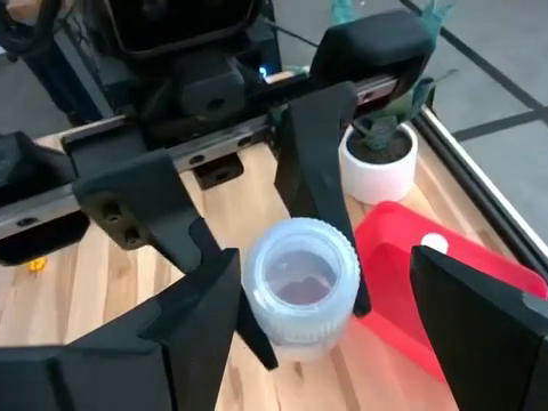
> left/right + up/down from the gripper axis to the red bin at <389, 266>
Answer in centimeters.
The alignment correction needed for the red bin at <389, 266> in gripper coordinates is 9.8 cm right and 17.0 cm down.
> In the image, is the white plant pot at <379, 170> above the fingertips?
Yes.
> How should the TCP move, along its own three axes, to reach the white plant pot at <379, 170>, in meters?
Move the gripper 0.087 m right, 0.066 m down and 0.346 m forward.
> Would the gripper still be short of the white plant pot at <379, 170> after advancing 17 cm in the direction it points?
yes
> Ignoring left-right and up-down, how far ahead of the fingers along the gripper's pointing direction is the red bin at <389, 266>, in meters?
About 0.296 m.
